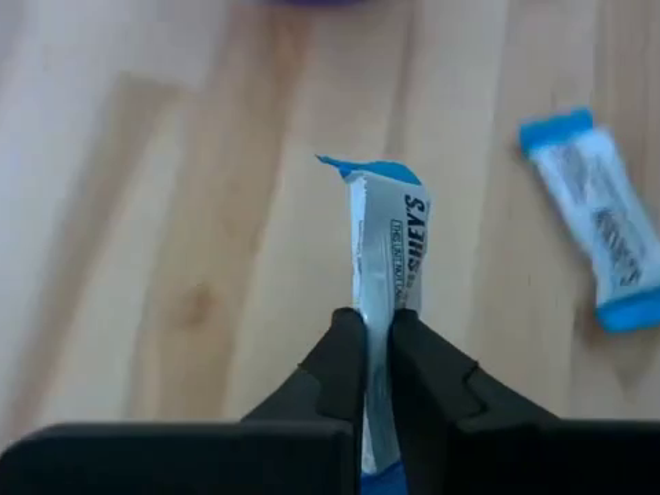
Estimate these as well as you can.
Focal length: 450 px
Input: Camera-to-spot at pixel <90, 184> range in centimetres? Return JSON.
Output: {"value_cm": 19.2}
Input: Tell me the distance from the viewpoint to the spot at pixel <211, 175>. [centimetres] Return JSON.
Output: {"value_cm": 19.3}
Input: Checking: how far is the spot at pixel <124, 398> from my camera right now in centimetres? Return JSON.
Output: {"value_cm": 17.4}
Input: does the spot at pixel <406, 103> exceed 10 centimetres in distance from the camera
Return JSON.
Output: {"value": true}
